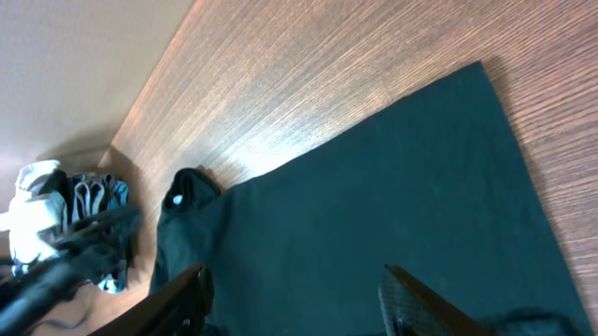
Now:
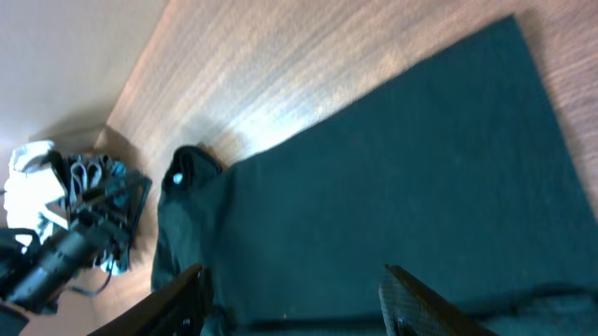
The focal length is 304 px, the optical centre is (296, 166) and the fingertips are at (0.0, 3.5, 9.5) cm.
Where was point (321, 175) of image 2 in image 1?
[314, 199]
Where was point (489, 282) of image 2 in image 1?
[468, 305]
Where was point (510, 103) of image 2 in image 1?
[482, 138]
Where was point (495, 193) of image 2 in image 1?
[472, 222]
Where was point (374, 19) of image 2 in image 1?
[361, 58]
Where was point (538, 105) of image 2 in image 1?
[506, 142]
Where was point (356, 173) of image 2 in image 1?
[346, 198]
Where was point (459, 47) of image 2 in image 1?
[435, 86]
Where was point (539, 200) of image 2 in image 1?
[510, 230]
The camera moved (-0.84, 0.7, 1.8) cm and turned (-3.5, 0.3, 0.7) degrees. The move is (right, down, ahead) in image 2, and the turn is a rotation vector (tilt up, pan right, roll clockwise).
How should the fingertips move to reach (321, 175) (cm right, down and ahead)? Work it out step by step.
In image 1: (314, 199)
Lens distortion: small
Without the rotation = (314, 199) rotated by (3.5, -0.3, -0.7) degrees = (313, 180)
Parallax in x = 313 - 321 = -8 px, too small to triangulate
Depth ≈ 30.4 cm
Right of the camera = (x - centre x) · depth / focal length = (321 - 296) · 30.4 / 304 = 2.5 cm
Down from the camera = (y - centre y) · depth / focal length = (175 - 166) · 30.4 / 304 = 0.9 cm
From the fingertips = (right, down, depth) - fingertips = (2.5, 0.9, 30.4) - (0.0, 3.5, 9.5) = (2.5, -2.6, 20.9) cm
Between the fingers? no
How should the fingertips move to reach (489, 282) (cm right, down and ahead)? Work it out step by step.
In image 1: (468, 305)
Lens distortion: small
Without the rotation = (468, 305) rotated by (3.5, -0.3, -0.7) degrees = (463, 281)
Parallax in x = 463 - 489 = -26 px
Pixels from centre = 463 - 296 = 167 px
Depth = (focal length · move right - pixels from centre · move ahead) / parallax = (304 · (-0.84) - 167 · 1.8) / (-26) = (-255.36 - 300.6) / (-26) = -555.96 / (-26) = 21.4 cm
Right of the camera ≈ 13.8 cm
Down from the camera ≈ 8.2 cm
From the fingertips = (right, down, depth) - fingertips = (13.8, 8.2, 21.4) - (0.0, 3.5, 9.5) = (13.8, 4.7, 11.9) cm
Between the fingers? no
